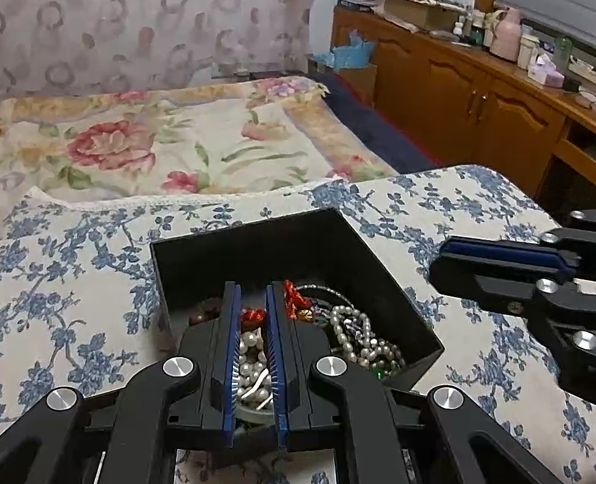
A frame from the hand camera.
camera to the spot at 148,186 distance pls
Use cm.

It's about 80.1 centimetres away.

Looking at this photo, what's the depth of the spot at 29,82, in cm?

Close to 143.9 centimetres.

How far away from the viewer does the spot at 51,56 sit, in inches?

Roughly 55.9 inches from the viewpoint.

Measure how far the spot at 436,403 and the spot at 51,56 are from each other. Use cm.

Somewhere around 207.0 centimetres.

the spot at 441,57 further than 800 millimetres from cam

yep

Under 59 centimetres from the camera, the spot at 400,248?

yep

